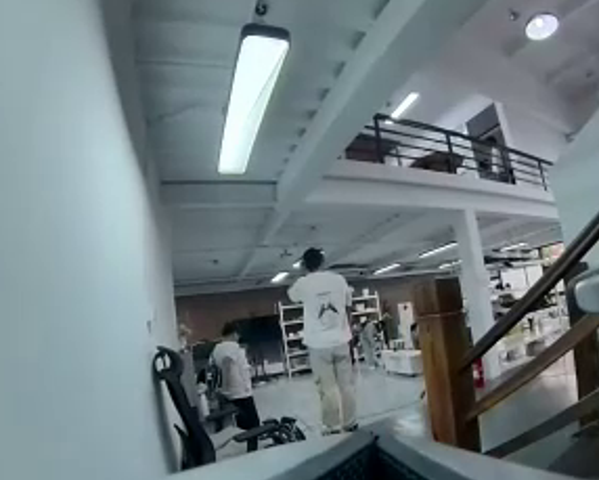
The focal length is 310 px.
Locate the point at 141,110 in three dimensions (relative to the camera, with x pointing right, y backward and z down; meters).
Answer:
(-0.998, -1.926, -0.814)

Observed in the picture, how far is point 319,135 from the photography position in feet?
7.385

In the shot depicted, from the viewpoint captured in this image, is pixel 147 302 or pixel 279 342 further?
pixel 279 342

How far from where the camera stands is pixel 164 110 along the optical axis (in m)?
2.085

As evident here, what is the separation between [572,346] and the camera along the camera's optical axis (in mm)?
678

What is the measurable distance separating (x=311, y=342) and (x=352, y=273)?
2.851 meters

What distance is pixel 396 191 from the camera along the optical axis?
374.8 cm

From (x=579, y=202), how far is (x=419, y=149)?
274.2 cm

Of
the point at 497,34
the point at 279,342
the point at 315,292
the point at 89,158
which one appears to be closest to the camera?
the point at 89,158

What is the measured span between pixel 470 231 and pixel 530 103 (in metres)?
2.984

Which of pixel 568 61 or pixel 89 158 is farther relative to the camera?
pixel 568 61

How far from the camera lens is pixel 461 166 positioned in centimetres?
443.2

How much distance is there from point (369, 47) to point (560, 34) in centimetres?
453.0

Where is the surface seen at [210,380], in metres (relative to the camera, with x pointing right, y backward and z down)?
(-0.985, -3.175, 1.447)

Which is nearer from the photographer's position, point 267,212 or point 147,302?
point 147,302

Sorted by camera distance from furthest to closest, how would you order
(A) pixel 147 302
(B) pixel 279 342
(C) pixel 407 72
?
1. (B) pixel 279 342
2. (A) pixel 147 302
3. (C) pixel 407 72

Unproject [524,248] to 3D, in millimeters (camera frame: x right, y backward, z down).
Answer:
(3979, -4749, 50)

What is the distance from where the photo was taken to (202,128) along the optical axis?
237.1 centimetres

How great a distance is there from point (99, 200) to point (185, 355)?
2.133 meters

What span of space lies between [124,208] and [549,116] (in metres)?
6.673

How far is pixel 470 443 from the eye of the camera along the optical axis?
1057mm

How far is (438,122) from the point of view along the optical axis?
4.958 m

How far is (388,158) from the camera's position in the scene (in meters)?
4.193
